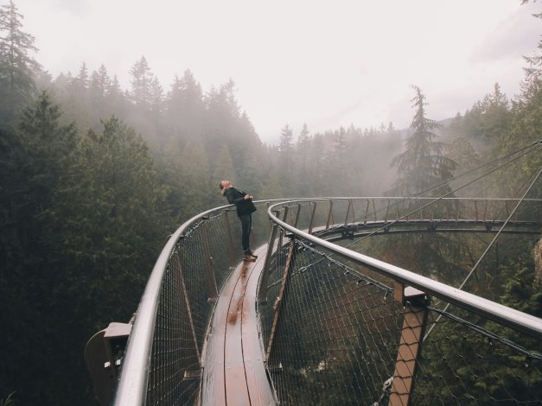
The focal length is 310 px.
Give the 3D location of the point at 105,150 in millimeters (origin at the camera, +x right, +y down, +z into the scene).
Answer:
(-12429, -3915, 22939)

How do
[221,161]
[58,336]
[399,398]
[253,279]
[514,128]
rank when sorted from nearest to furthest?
[399,398] < [253,279] < [58,336] < [514,128] < [221,161]

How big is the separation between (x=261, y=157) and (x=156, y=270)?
238ft

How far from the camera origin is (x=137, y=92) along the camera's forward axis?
241 feet

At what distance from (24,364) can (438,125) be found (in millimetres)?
28209

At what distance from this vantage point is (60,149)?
20.0 meters

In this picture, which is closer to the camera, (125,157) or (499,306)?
(499,306)

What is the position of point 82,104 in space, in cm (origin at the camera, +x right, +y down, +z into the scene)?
(-2843, -1480, 4619)

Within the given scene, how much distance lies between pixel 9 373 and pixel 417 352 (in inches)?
820

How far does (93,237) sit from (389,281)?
18246 millimetres

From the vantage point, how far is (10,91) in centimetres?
2798

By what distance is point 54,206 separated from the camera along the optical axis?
1850 cm

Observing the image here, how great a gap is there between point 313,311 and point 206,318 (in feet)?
6.17

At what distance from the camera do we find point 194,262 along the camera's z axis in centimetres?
376

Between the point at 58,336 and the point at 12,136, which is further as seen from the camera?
the point at 58,336

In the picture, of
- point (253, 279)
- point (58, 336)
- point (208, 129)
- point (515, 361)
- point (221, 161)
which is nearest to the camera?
point (253, 279)

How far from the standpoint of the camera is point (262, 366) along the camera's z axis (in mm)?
2972

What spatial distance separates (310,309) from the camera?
2.65m

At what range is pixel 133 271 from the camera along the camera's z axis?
1930cm

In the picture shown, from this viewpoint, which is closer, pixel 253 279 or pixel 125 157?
pixel 253 279

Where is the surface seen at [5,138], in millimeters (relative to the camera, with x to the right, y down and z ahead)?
(-10850, -2633, 12497)

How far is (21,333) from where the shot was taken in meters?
16.1

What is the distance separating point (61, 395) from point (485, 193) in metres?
31.9
